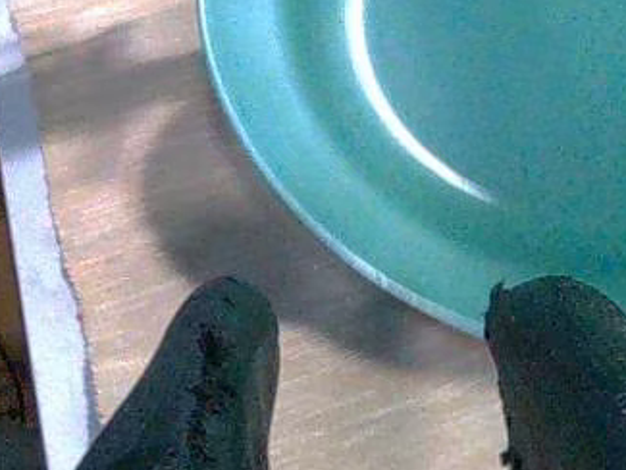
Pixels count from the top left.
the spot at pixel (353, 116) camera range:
8in
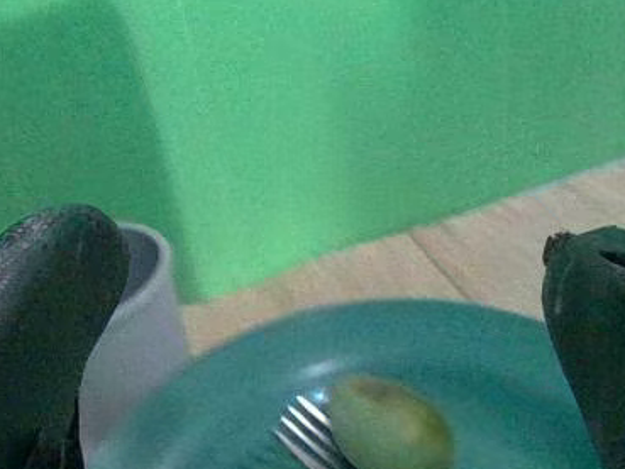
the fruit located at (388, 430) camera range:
11in
